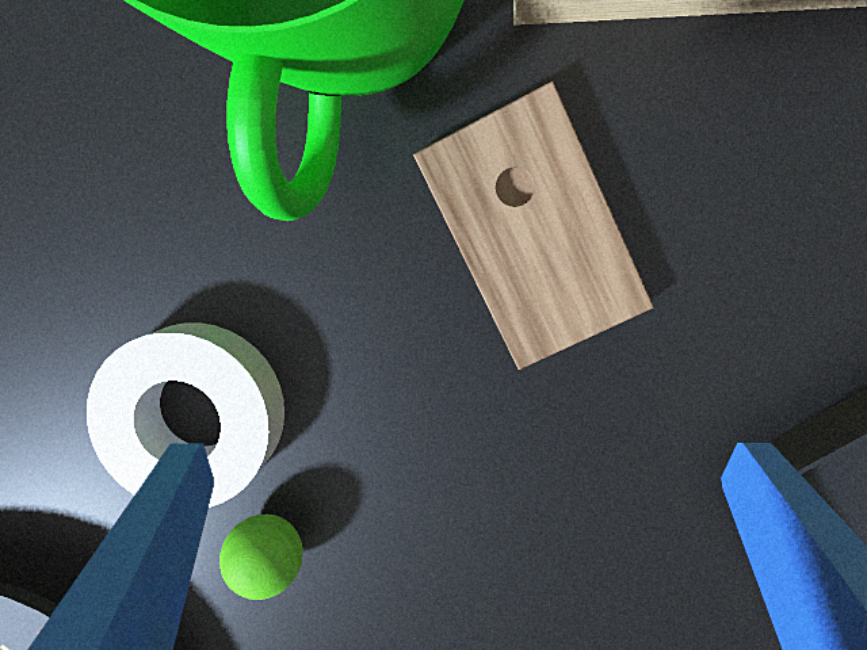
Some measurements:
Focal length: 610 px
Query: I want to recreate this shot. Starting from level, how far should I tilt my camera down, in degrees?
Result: 79°
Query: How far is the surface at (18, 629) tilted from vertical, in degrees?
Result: 90°
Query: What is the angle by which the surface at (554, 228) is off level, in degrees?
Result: 0°
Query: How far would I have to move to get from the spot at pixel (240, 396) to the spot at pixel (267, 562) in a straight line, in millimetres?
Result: 60 mm
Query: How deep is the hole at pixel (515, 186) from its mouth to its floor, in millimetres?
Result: 5 mm
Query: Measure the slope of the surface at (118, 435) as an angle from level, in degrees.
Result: 0°
